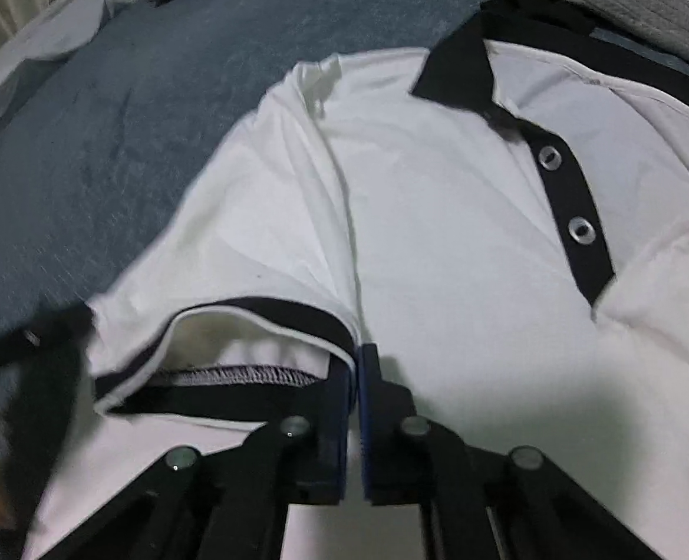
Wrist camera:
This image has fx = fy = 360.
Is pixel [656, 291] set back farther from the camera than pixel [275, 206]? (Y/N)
N
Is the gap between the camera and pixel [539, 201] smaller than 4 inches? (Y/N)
N
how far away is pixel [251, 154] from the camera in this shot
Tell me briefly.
That's 7.6 inches.
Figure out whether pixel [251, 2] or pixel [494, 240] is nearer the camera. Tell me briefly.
Pixel [494, 240] is closer to the camera.
